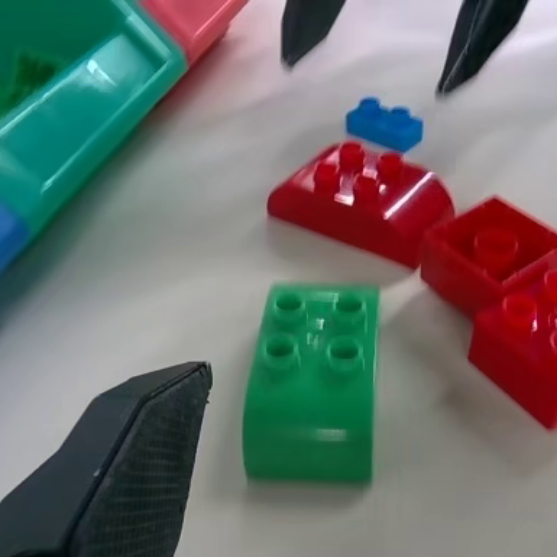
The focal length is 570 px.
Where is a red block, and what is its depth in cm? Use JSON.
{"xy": [371, 201], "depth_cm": 19.8}
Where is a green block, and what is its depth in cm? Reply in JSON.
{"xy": [310, 404], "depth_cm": 14.0}
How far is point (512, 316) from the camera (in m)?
0.156
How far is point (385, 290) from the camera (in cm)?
19.5
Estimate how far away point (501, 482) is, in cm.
14.7
